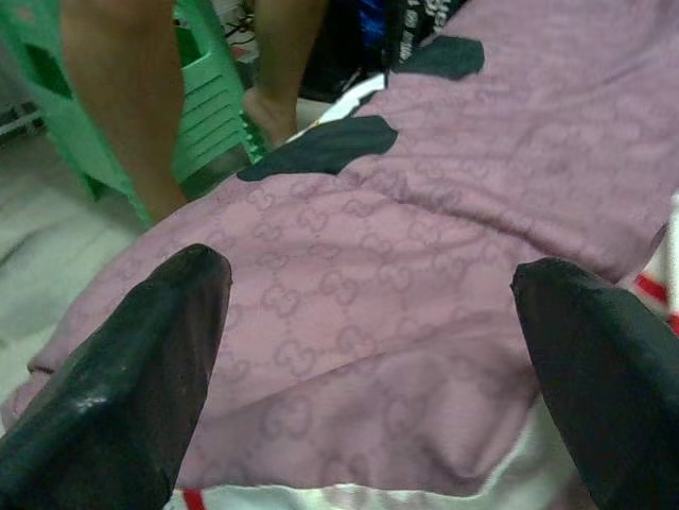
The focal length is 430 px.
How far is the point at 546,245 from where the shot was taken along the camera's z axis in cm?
18.1

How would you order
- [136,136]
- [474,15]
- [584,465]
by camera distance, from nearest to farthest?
1. [584,465]
2. [474,15]
3. [136,136]

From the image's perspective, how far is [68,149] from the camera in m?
0.904

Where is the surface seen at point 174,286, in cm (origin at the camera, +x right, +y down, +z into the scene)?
(-2.8, 0.6, 7.4)

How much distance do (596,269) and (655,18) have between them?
29.8cm

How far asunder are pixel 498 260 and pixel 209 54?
0.788m

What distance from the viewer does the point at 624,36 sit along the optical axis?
0.332m

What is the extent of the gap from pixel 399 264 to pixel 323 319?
4.1 centimetres

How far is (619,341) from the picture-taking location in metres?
0.066

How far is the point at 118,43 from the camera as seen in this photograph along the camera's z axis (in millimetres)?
446

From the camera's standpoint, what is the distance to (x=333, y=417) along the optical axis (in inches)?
4.96

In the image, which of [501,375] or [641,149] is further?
[641,149]

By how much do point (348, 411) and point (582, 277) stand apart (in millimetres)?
74

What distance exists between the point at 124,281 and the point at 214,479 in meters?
0.108

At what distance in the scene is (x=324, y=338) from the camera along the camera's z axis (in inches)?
5.98

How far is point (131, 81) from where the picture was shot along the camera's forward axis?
48.8 centimetres

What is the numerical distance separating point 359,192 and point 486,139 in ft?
0.289

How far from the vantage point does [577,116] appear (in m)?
0.261

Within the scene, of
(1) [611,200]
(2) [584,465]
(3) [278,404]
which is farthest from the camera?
(1) [611,200]

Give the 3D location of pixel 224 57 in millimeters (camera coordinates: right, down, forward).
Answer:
(-216, -368, 823)

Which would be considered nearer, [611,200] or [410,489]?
[410,489]

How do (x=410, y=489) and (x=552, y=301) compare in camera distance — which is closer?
(x=552, y=301)

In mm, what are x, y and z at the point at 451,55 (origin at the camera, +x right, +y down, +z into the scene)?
(90, -157, 347)
